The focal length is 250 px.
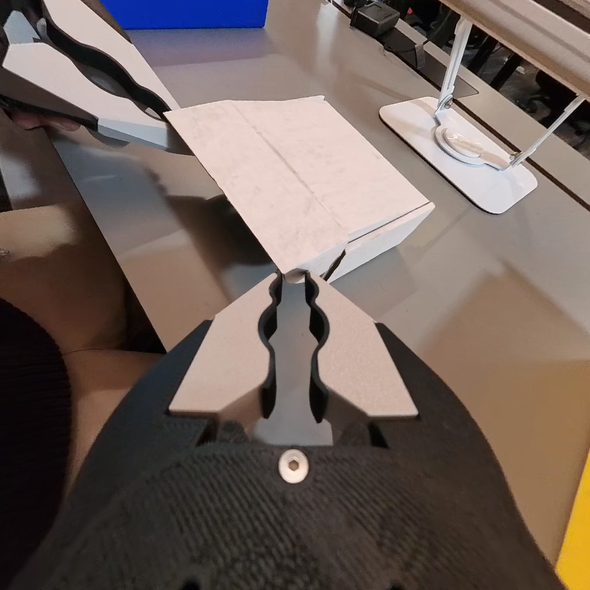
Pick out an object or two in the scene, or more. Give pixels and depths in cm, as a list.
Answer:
- blue bin (191, 13): 33.3 cm
- box (287, 166): 17.4 cm

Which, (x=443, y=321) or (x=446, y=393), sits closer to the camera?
(x=446, y=393)

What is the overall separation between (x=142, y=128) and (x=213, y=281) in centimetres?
11.4

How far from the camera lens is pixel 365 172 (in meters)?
0.196

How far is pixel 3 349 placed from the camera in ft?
0.551

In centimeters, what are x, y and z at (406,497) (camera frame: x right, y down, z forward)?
(2.1, 3.7, 4.6)

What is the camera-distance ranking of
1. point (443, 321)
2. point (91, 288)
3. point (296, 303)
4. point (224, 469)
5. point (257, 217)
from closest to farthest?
1. point (224, 469)
2. point (257, 217)
3. point (296, 303)
4. point (443, 321)
5. point (91, 288)

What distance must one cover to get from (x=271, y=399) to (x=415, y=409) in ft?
0.135

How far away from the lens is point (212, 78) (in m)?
0.309

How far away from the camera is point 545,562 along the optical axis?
42 millimetres

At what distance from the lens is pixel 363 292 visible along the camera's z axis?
218 mm

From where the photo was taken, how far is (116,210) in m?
0.198

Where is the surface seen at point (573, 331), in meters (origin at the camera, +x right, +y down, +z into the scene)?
(0.285, 0.038, 0.254)

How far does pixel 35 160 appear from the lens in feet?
1.812

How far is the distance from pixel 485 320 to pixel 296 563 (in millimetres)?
266

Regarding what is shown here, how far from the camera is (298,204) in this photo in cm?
16.0

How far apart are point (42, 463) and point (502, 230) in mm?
482

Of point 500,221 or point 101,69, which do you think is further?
point 500,221
